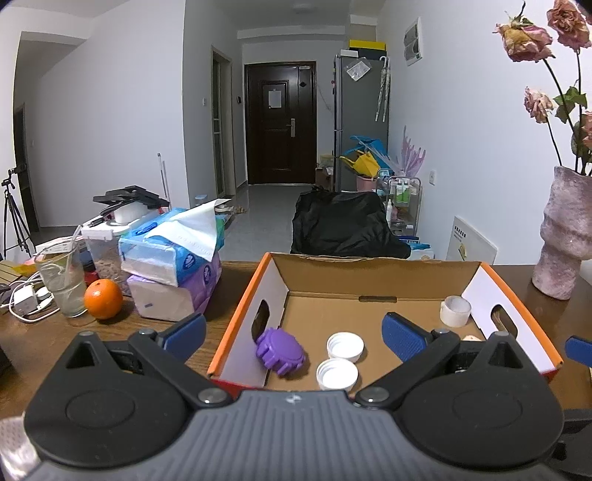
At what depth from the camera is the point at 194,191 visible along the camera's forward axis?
2660mm

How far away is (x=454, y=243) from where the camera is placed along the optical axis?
127.3cm

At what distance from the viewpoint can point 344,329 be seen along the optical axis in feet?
1.115

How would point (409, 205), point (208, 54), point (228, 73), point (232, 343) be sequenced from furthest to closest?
point (228, 73)
point (208, 54)
point (409, 205)
point (232, 343)

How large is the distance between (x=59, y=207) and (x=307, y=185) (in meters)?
3.750

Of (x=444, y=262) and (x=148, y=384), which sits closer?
(x=148, y=384)

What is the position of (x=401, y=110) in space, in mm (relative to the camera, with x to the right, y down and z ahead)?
(941, -1200, 2112)

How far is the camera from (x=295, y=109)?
4.074 meters

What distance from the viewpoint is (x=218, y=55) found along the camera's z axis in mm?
2825

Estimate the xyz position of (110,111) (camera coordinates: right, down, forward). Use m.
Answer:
(-1.902, -1.392, 2.123)

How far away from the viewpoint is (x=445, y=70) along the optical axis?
1.189 metres

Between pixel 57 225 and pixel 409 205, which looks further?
pixel 57 225

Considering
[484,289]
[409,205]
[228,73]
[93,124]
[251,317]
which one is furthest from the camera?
[228,73]

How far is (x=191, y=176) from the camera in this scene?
255.9 cm

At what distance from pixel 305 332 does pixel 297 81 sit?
447.5 cm

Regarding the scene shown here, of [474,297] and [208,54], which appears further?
[208,54]

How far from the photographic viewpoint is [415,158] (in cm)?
186.6

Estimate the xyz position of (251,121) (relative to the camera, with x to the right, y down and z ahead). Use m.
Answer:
(-0.721, -2.049, 4.168)

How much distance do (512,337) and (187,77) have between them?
289.5 cm

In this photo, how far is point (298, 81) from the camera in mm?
3869

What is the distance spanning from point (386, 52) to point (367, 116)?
2.602 ft

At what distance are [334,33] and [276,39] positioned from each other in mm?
928

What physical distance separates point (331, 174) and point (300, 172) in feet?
3.299
